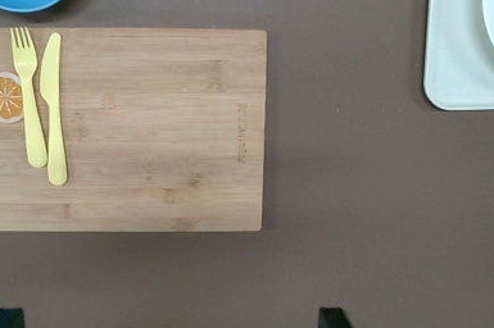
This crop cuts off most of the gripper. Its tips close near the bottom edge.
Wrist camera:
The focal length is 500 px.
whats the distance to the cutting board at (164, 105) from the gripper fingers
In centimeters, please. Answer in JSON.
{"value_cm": 41.5}
